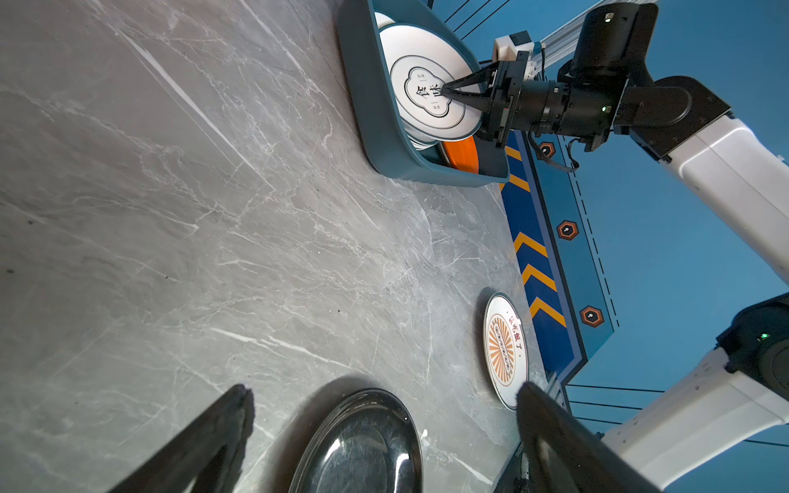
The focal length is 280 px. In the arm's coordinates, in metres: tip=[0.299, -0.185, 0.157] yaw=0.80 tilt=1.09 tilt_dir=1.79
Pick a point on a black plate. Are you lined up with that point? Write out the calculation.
Black plate: pixel (363, 444)
Going straight down, the gripper lands at: (227, 381)
Gap right in the image ≈ 0.122 m
Gap up in the image ≈ -0.056 m
Image right, in the arm's axes = (cos(yaw), sin(yaw)) = (cos(0.80), sin(0.80)) = (0.697, 0.717)
Image up, in the arm's axes = (-sin(yaw), cos(yaw)) = (-0.717, 0.697)
Move = gap right * image right + gap up * image up = 0.122 * (0.697, 0.717) + (-0.056) * (-0.717, 0.697) = (0.125, 0.048) m
Goal = tip + move = (0.299, -0.185) + (0.125, 0.048) = (0.424, -0.137) m
Distance to move = sqrt(0.125^2 + 0.048^2) = 0.134 m
Lined up (within 0.02 m)? 0.134 >= 0.02, so no
